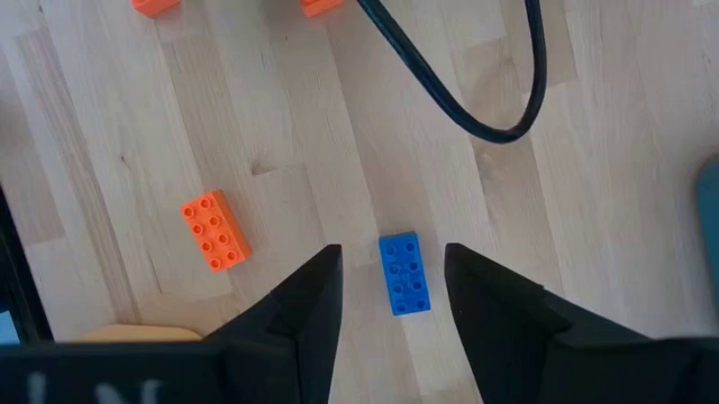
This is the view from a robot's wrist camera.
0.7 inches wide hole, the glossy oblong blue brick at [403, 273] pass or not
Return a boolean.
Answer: false
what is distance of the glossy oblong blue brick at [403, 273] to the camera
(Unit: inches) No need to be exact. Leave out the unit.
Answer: 12
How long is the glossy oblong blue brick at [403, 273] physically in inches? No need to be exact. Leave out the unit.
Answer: 3
